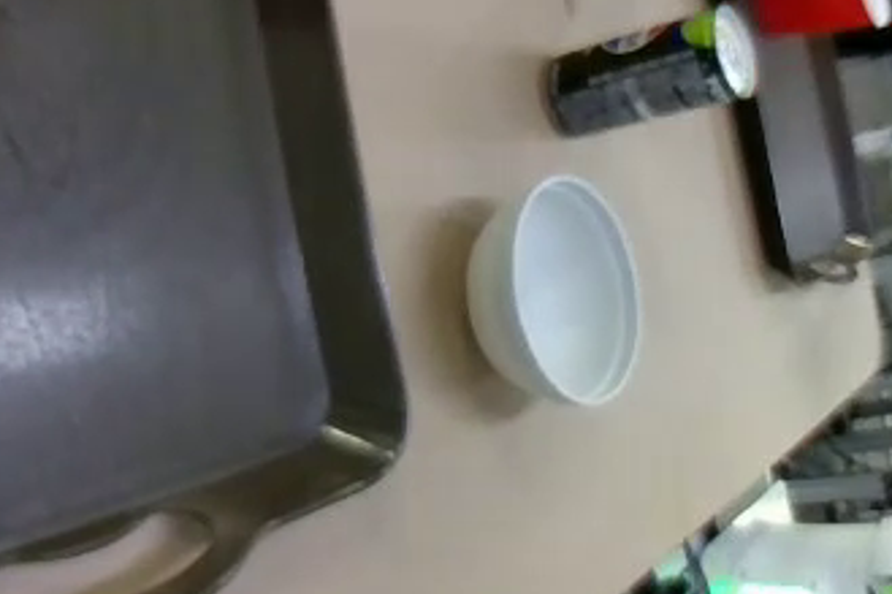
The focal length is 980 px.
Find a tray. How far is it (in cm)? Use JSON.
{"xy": [42, 291], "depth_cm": 28.3}
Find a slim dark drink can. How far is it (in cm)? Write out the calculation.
Location: (687, 63)
Edges: (550, 108), (754, 44)
Size in the image = √((754 − 550)² + (108 − 44)²) = 214 px
True size ≈ 12.3 cm
Depth = focal length × true size ÷ size in the image = 980 × 12.3 ÷ 214 = 56.3 cm
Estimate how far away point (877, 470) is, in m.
2.606
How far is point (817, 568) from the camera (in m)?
0.958
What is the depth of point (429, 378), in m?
0.443
